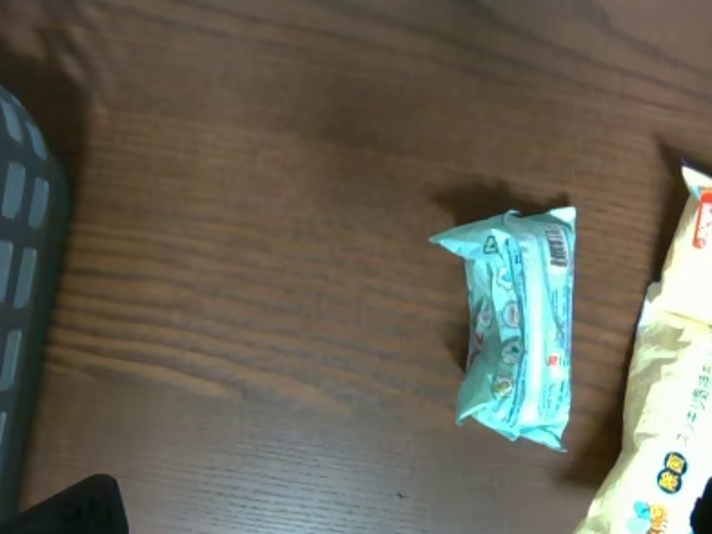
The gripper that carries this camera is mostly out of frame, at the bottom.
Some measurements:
Q1. Does aligning the hand with the small teal pack at [514, 247] involve moving right?
[A] No
[B] Yes
A1. B

Q2. How far does the small teal pack at [514, 247] lie from the point of view of this shot?
[A] 0.509 m
[B] 0.281 m
A2. B

